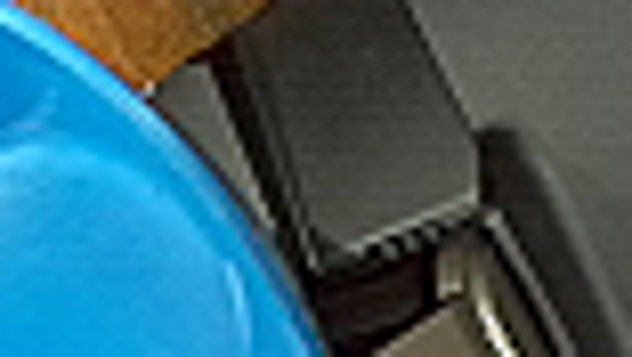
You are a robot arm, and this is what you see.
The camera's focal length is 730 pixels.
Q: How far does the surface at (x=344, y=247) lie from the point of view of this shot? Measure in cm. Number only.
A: 63.2
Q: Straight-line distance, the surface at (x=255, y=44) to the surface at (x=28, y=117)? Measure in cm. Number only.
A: 53.2
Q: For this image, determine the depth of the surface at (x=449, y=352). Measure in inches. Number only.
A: 16.5
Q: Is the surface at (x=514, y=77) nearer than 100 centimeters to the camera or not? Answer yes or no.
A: Yes
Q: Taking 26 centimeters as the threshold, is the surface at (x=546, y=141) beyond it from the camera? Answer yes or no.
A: Yes
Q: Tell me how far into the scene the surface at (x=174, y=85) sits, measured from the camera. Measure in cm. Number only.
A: 68.6
